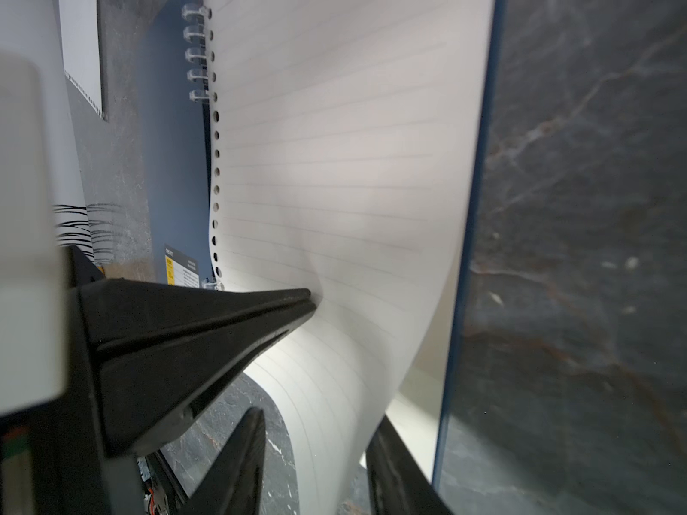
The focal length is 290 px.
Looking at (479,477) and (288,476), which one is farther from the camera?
(288,476)

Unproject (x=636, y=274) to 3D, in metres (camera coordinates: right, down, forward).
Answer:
(0.063, 0.003, 0.070)

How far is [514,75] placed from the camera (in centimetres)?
7.7

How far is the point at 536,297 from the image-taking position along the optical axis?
81mm

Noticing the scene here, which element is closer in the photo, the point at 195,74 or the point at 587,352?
the point at 587,352

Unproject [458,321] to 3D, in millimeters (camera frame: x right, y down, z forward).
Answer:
(35, 19, 95)

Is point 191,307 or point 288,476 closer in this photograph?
point 191,307

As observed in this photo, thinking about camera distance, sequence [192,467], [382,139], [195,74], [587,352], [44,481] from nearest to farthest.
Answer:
[44,481]
[587,352]
[382,139]
[195,74]
[192,467]

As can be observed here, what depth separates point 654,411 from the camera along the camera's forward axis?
0.071m

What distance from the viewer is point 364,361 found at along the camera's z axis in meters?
0.117

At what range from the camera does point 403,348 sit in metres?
0.106

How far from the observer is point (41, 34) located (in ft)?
1.547

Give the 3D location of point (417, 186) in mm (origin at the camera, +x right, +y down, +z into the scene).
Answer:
(23, -21, 94)

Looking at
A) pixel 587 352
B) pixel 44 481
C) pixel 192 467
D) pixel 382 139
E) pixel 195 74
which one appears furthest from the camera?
pixel 192 467

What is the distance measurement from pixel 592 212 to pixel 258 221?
125 millimetres

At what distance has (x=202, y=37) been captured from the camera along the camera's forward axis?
0.509 ft

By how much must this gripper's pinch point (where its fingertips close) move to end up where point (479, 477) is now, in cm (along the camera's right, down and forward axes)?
(5.3, 1.6, 0.3)

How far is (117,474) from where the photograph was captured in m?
0.065

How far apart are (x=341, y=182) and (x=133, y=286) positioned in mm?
78

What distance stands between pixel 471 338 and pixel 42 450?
11.4 cm

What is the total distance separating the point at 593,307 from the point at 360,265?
0.211 ft

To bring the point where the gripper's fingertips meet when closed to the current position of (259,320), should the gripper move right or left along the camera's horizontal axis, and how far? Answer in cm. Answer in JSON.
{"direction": "left", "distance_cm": 2.2}

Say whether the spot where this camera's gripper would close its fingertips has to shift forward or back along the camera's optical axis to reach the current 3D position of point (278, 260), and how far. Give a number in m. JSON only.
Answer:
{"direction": "forward", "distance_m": 0.045}

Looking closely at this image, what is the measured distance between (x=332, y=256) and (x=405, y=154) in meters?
0.046

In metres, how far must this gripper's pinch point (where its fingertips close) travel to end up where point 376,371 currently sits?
0.031

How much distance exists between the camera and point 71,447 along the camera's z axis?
6.0cm

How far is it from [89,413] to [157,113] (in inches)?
8.79
